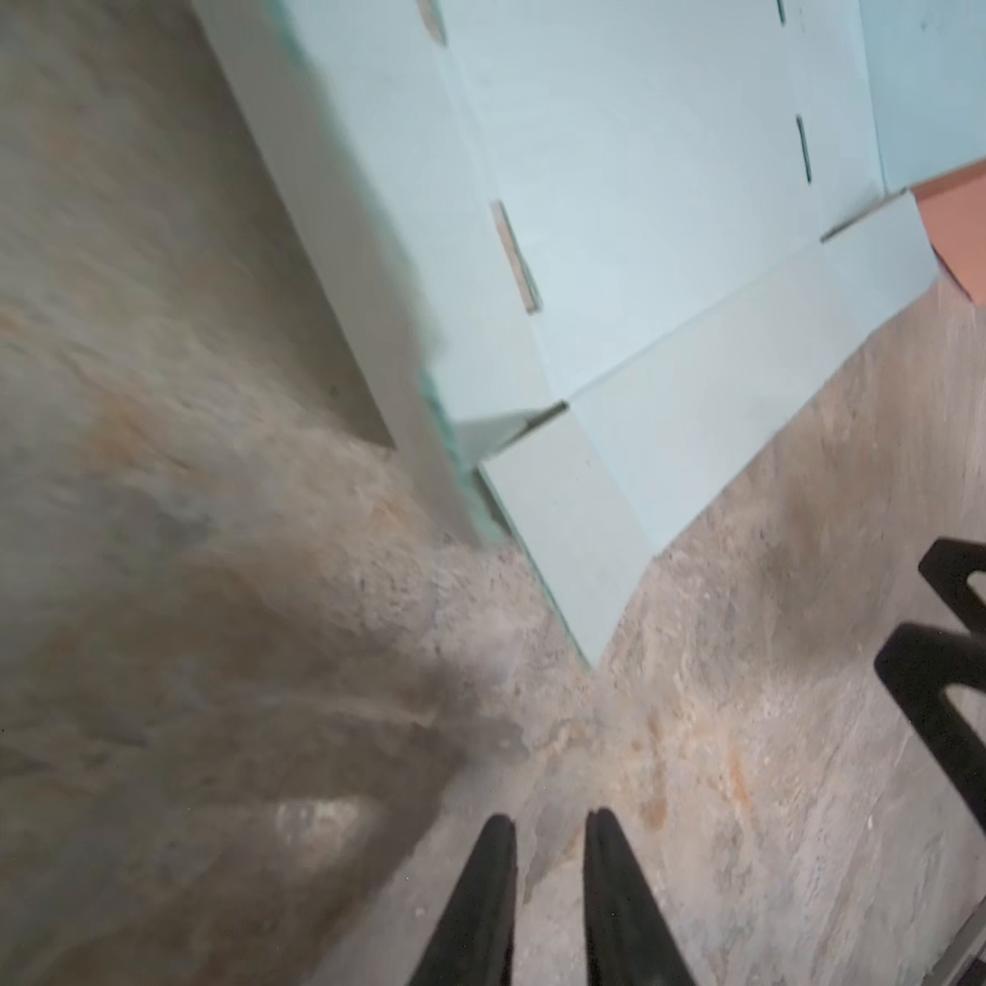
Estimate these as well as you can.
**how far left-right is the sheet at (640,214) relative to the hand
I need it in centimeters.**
2.3 to the right

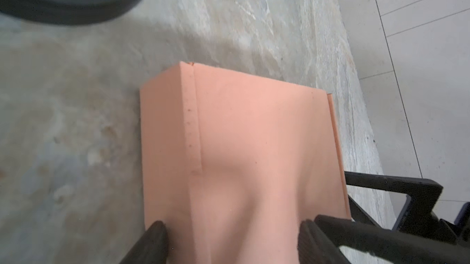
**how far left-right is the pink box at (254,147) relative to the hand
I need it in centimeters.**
1.2 to the right

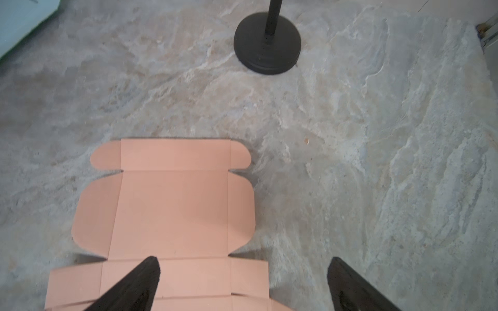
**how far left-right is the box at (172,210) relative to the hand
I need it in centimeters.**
8.4 to the left

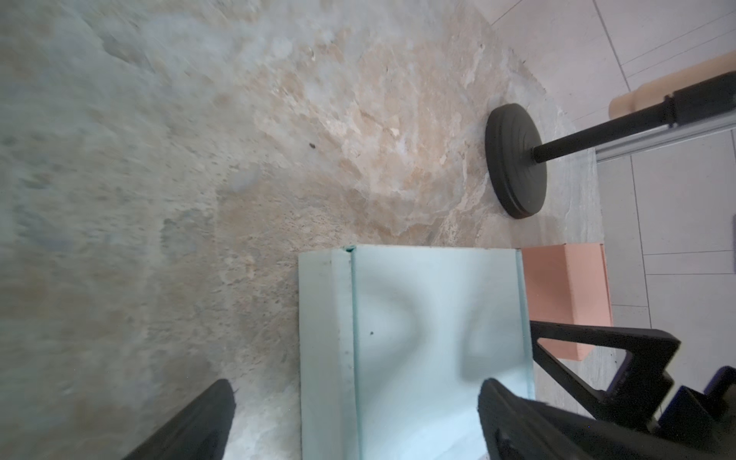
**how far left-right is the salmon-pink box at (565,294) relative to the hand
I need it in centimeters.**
20.1 to the right

